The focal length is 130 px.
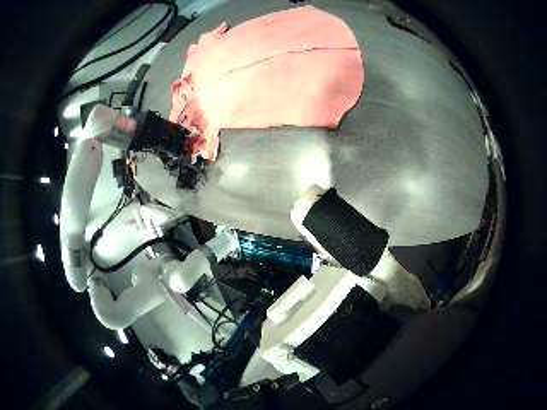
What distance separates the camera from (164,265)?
32.8cm

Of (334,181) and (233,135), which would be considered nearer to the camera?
(334,181)

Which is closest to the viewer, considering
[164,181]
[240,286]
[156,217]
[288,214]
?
[288,214]

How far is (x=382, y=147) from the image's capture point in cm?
18.5

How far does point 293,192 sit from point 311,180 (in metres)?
0.052

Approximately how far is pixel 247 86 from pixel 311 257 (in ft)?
1.805

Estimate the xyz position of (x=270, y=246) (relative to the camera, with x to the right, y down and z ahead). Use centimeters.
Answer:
(0.8, 17.8, 49.1)

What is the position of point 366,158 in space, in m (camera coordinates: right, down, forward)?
(0.191, -0.085, 0.205)

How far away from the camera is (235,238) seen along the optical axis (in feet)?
1.787

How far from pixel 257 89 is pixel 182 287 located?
23.19 inches

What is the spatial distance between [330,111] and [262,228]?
0.328m

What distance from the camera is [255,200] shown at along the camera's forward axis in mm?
347

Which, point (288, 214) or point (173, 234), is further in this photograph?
point (173, 234)

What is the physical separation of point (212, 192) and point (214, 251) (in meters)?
0.236

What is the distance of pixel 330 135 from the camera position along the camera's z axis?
0.732ft

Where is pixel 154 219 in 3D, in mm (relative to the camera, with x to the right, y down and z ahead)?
(-1878, 294, 1660)

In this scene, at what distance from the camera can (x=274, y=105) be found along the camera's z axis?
23.9 cm

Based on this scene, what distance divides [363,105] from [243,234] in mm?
565

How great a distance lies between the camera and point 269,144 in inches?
11.17

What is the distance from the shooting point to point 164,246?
1247 mm

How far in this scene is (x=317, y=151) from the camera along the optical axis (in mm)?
245

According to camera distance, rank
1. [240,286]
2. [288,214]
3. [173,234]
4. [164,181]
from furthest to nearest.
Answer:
1. [173,234]
2. [164,181]
3. [240,286]
4. [288,214]
